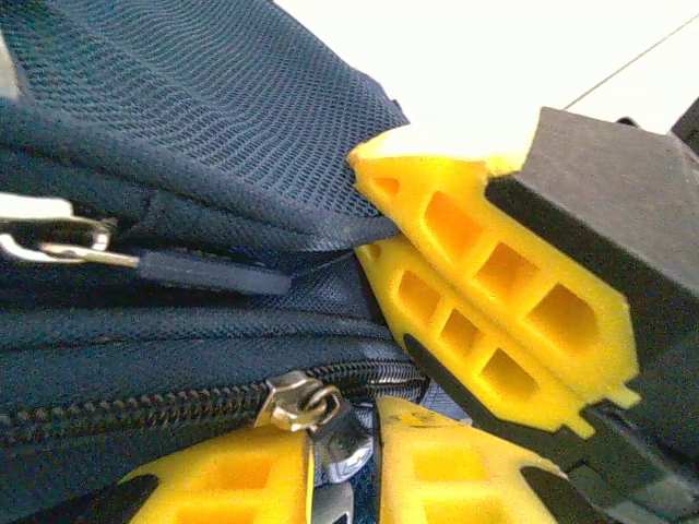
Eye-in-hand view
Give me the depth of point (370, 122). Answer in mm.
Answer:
~107 millimeters
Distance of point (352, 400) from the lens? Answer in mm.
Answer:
~87 millimeters
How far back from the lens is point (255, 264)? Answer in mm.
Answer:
~77 millimeters
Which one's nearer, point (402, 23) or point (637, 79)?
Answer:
point (402, 23)
